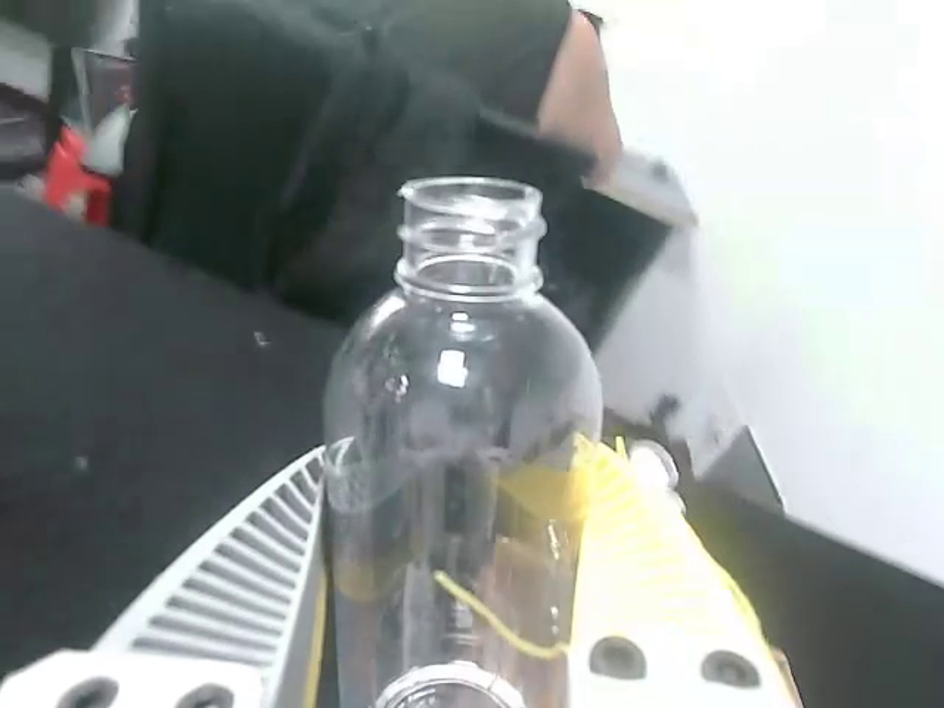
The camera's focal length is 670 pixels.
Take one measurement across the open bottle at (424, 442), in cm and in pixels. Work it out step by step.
Actual span ≈ 3.8 cm
Edges: (328, 442), (577, 442)
Span in pixels = 577 - 328 = 249 px
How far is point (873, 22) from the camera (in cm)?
142.8
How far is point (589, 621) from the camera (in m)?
0.09
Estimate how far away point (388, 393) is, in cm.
9.5
